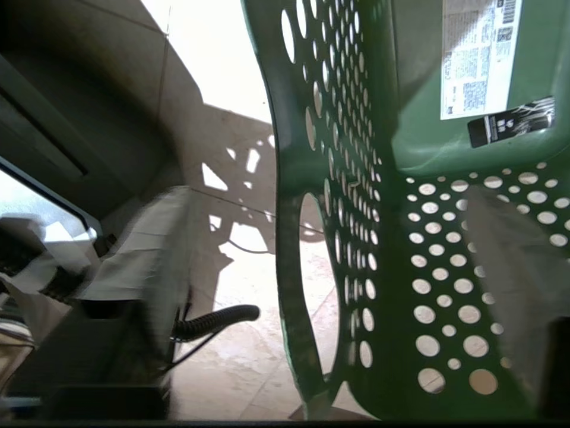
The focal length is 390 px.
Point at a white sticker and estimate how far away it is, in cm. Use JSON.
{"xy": [480, 21], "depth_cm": 33.1}
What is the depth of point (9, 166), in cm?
27.0
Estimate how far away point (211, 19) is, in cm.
41.8
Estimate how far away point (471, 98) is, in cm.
36.9
